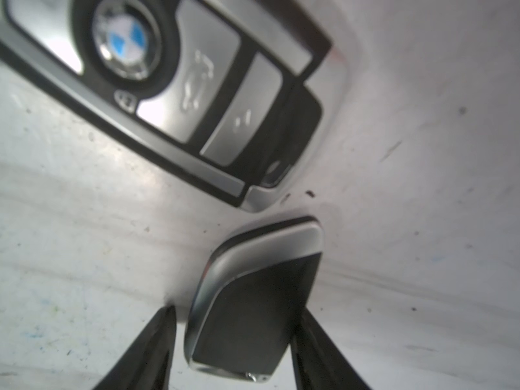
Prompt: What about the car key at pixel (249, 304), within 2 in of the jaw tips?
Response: Yes

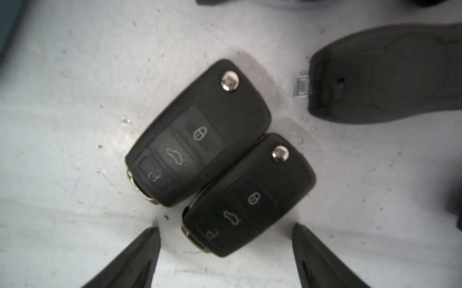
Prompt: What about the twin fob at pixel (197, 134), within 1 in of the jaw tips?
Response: No

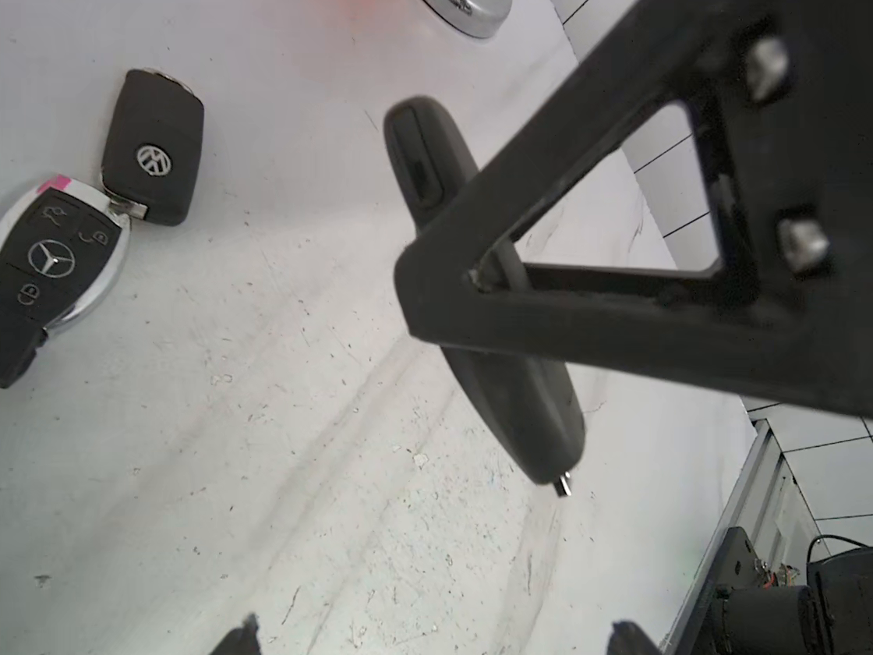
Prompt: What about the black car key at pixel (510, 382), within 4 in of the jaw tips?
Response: Yes

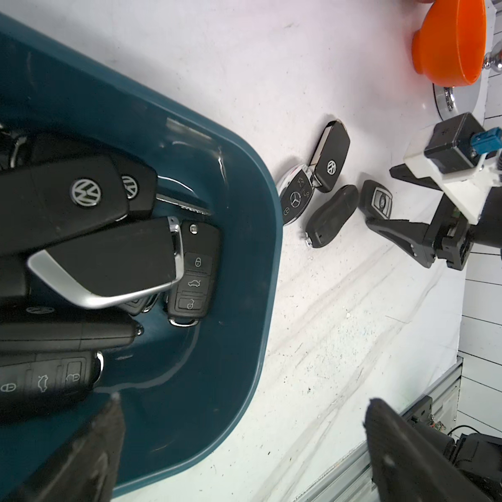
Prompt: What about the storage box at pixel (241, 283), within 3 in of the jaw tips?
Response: No

